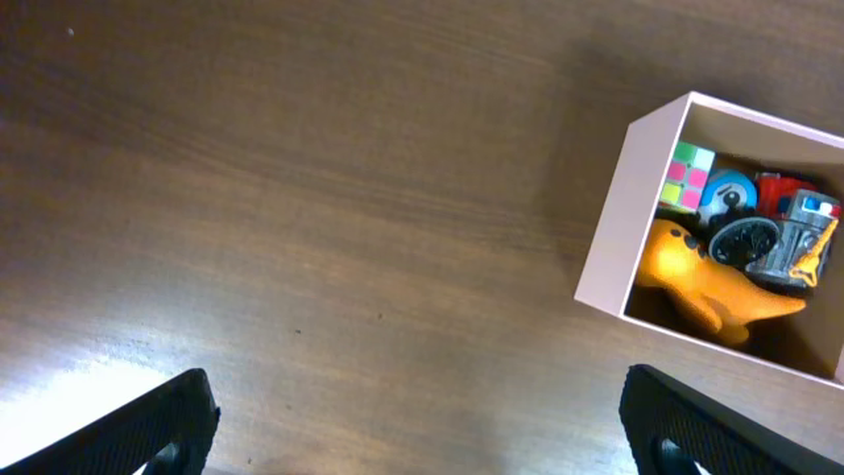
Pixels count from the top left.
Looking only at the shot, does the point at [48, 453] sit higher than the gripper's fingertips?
no
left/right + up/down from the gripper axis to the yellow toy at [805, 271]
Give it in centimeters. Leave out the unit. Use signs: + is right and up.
31.8, -10.8
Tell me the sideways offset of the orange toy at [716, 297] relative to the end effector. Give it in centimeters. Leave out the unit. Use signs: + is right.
25.3
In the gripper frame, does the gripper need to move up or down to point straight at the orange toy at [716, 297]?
down
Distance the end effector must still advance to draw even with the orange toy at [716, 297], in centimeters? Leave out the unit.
23.7
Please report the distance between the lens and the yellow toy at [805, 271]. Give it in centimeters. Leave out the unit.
35.4
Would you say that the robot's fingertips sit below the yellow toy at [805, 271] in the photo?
yes
